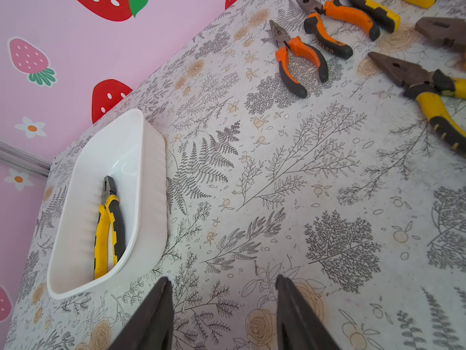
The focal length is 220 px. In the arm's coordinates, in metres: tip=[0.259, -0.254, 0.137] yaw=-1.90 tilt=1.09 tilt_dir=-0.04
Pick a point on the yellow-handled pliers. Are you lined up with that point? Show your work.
Yellow-handled pliers: at (111, 218)
Spot straight below the gripper: (300, 294)
Error right in the picture: about -0.263 m
Error up in the picture: about 0.097 m
Picture right, in the arm's axes = (cos(yaw), sin(yaw)) = (cos(-1.90), sin(-1.90)) = (-0.323, -0.946)
Picture up, in the arm's axes = (-sin(yaw), cos(yaw)) = (0.946, -0.323)
Move = error right * picture right + error up * picture up = -0.263 * (-0.323, -0.946) + 0.097 * (0.946, -0.323) = (0.177, 0.217) m
Target = tip + move = (0.259, -0.254) + (0.177, 0.217) = (0.436, -0.037) m
Length of the move = sqrt(0.177^2 + 0.217^2) = 0.280 m
Lined up (within 0.02 m)? 0.280 >= 0.02, so no
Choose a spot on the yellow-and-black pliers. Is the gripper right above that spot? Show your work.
Yellow-and-black pliers: at (425, 84)
Spot straight below the gripper: (300, 294)
Error right in the picture: about 0.141 m
Error up in the picture: about 0.152 m
Picture right, in the arm's axes = (cos(yaw), sin(yaw)) = (cos(-1.90), sin(-1.90)) = (-0.323, -0.946)
Picture up, in the arm's axes = (-sin(yaw), cos(yaw)) = (0.946, -0.323)
Move = error right * picture right + error up * picture up = 0.141 * (-0.323, -0.946) + 0.152 * (0.946, -0.323) = (0.098, -0.182) m
Target = tip + move = (0.259, -0.254) + (0.098, -0.182) = (0.357, -0.436) m
Length of the move = sqrt(0.098^2 + (-0.182)^2) = 0.207 m
Lined up (within 0.02 m)? 0.207 >= 0.02, so no
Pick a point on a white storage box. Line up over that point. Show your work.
White storage box: at (124, 152)
Spot straight below the gripper: (300, 294)
Error right in the picture: about -0.285 m
Error up in the picture: about 0.218 m
Picture right, in the arm's axes = (cos(yaw), sin(yaw)) = (cos(-1.90), sin(-1.90)) = (-0.323, -0.946)
Picture up, in the arm's axes = (-sin(yaw), cos(yaw)) = (0.946, -0.323)
Move = error right * picture right + error up * picture up = -0.285 * (-0.323, -0.946) + 0.218 * (0.946, -0.323) = (0.298, 0.199) m
Target = tip + move = (0.259, -0.254) + (0.298, 0.199) = (0.557, -0.055) m
Length of the move = sqrt(0.298^2 + 0.199^2) = 0.358 m
Lined up already (within 0.02 m)? 0.358 >= 0.02, so no
